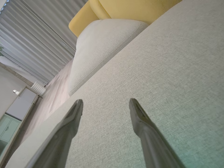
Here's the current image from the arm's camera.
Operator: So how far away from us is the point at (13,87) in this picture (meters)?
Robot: 2.748
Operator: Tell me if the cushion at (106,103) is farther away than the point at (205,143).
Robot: yes
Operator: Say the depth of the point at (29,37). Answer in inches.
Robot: 124.9
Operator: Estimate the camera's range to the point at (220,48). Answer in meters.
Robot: 0.160
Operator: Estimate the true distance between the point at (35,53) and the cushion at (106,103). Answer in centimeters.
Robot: 403.0
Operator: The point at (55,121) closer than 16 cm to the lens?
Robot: no
